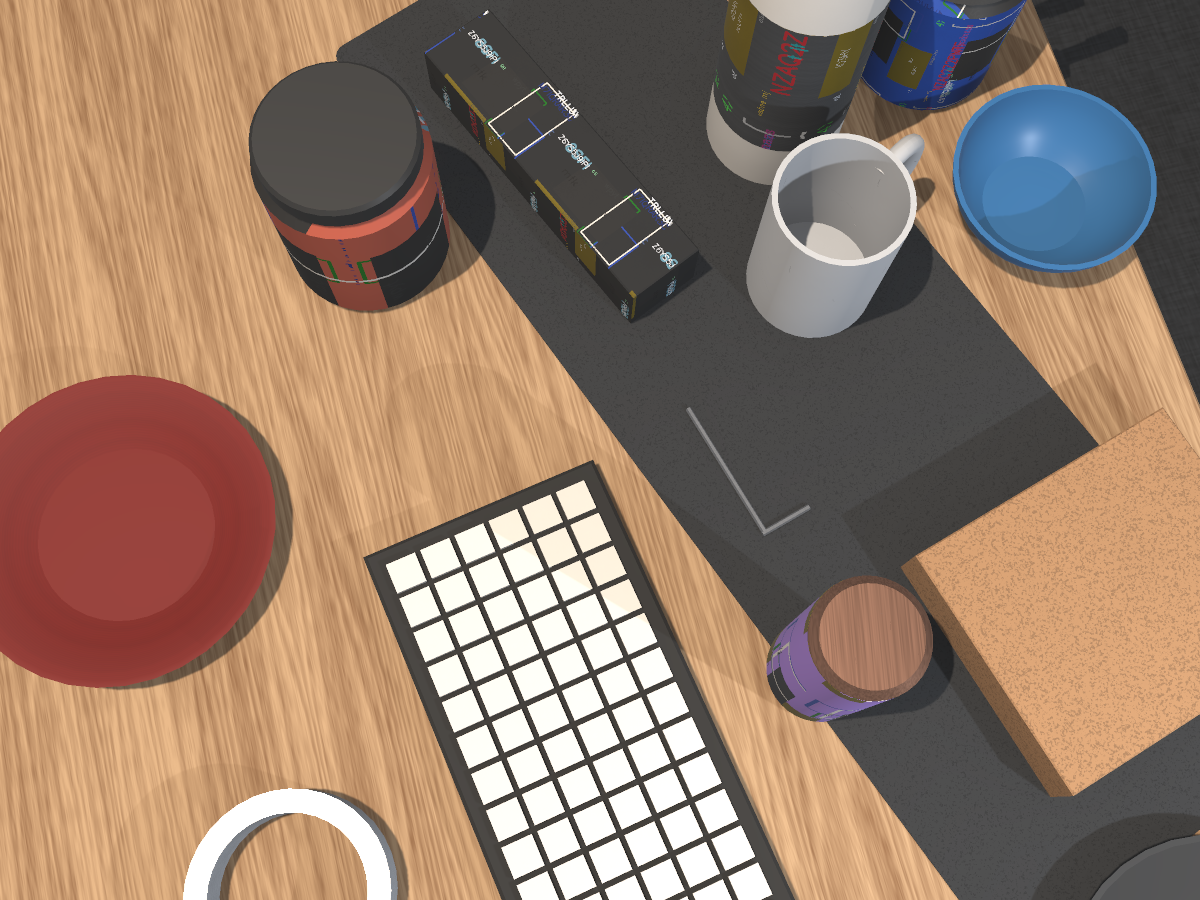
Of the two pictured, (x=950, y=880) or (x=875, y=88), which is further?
(x=875, y=88)

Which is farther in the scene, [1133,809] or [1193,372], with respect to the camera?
[1193,372]

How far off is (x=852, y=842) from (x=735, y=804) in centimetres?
6.4

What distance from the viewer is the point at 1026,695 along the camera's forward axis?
0.648 meters

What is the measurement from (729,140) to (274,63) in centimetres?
27.0

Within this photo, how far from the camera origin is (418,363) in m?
0.724

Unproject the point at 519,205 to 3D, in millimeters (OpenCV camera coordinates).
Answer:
(-46, -139, 749)

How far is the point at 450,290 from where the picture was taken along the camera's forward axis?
736 mm

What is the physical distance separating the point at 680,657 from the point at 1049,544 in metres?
0.195

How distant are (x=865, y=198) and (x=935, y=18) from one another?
3.82 inches

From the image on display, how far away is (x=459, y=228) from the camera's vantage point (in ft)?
2.448

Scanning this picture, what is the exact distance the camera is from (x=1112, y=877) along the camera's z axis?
0.637 meters

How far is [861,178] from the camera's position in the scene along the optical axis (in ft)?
2.246

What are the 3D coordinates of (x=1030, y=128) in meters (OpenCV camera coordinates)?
(0.245, -0.183, 0.753)

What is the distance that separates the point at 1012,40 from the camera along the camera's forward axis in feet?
2.575

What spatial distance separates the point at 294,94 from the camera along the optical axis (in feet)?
2.079

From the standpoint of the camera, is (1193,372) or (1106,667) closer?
(1106,667)
